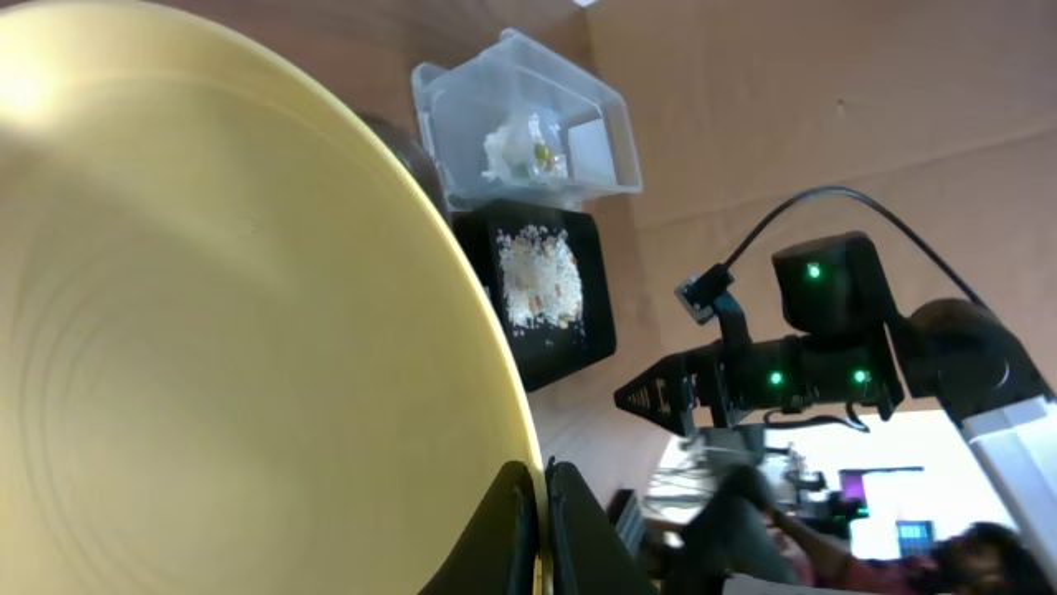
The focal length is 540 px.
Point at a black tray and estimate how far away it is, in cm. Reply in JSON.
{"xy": [555, 352], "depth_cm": 64.4}
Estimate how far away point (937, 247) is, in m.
0.83
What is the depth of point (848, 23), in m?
0.81
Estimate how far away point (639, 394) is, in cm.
46.1
